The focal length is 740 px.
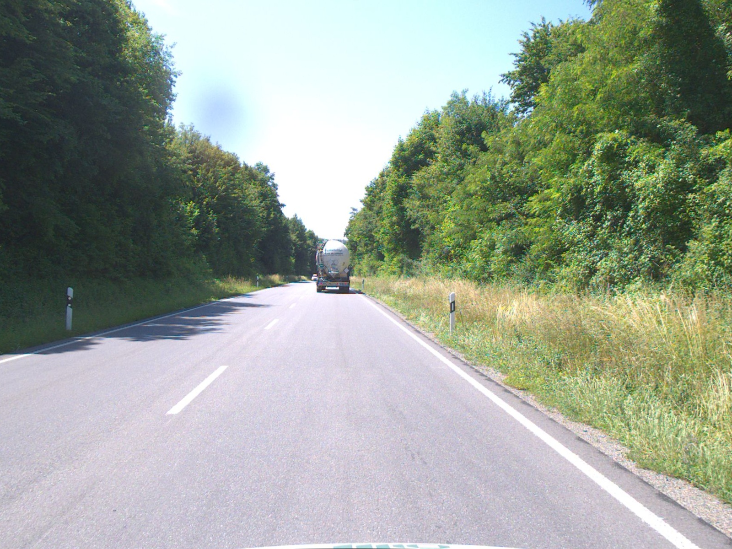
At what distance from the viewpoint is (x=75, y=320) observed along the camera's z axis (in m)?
21.6

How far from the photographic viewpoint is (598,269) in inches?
824

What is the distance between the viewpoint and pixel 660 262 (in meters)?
18.1

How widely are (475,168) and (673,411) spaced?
29.4 meters

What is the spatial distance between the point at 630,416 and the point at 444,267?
4348 centimetres

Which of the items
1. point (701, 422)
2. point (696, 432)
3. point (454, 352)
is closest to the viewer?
point (696, 432)

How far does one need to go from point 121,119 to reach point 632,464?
2850 centimetres

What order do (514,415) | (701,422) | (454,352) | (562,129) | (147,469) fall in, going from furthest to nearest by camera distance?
(562,129) → (454,352) → (514,415) → (701,422) → (147,469)

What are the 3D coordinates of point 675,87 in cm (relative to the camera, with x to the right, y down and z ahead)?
(778, -447, 1867)

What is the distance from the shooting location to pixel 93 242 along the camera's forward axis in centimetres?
3277

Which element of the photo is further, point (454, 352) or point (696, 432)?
point (454, 352)

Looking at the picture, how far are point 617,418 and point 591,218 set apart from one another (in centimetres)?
1478

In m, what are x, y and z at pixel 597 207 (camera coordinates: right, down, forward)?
(6.47, -1.79, 20.73)

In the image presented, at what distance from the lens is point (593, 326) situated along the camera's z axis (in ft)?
39.8

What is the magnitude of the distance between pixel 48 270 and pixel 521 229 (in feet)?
60.0

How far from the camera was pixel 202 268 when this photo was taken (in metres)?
60.5

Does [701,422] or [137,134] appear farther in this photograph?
[137,134]

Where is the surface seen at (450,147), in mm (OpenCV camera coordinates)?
(4802, -6883, 42136)

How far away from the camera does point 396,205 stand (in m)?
61.7

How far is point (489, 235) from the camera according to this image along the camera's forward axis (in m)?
33.2

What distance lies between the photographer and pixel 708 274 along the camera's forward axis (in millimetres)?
14644

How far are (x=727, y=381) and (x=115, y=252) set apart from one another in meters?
32.8

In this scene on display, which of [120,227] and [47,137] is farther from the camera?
[120,227]
